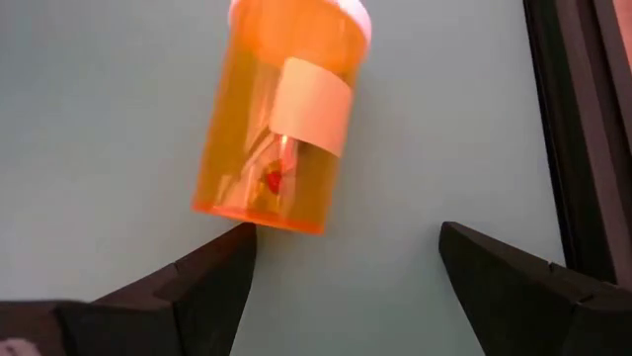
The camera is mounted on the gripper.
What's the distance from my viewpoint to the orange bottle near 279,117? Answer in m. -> 0.079
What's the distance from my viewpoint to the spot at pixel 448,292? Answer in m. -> 0.107
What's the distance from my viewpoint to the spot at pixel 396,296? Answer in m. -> 0.107
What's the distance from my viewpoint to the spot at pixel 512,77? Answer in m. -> 0.127
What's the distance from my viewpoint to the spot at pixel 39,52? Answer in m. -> 0.126
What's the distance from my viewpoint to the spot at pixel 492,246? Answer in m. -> 0.083
